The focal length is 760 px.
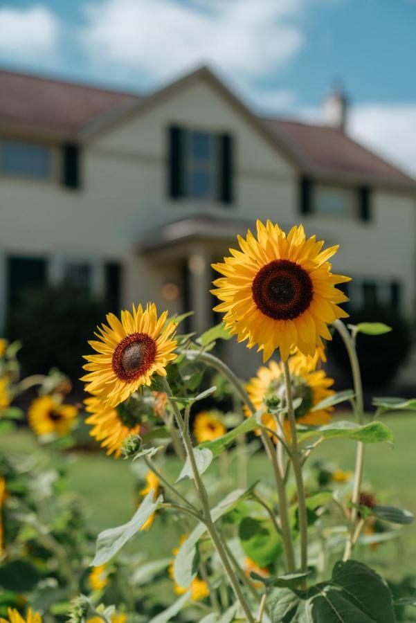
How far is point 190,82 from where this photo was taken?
16.6m

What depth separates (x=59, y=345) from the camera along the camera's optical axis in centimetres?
1398

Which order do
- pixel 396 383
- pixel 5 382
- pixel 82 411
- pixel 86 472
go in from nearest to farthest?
pixel 5 382 → pixel 86 472 → pixel 82 411 → pixel 396 383

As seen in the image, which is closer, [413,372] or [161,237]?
[161,237]

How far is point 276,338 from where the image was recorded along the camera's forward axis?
1314 millimetres

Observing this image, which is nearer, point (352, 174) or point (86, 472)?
point (86, 472)

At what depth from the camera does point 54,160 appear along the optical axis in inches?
605

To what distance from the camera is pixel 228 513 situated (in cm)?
172

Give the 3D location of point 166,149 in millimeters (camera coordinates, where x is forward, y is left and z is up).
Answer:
(16469, 898, 3510)

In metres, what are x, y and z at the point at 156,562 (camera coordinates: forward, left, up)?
(2.11, 0.14, -0.69)

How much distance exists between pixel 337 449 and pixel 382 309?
31.1ft

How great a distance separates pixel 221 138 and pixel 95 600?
15.7 meters

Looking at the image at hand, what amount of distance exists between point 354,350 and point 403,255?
19.5m

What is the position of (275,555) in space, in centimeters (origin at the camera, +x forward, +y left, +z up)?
(176, -16, -56)

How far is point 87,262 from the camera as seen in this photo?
15.7 metres

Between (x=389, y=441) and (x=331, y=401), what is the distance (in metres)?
0.16

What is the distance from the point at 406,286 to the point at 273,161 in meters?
5.50

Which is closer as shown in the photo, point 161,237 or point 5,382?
point 5,382

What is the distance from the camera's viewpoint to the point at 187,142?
54.7 ft

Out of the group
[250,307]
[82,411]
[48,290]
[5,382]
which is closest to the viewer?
[250,307]

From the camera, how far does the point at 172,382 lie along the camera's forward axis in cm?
147

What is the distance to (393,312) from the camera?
18312 mm

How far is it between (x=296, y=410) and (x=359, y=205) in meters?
18.6
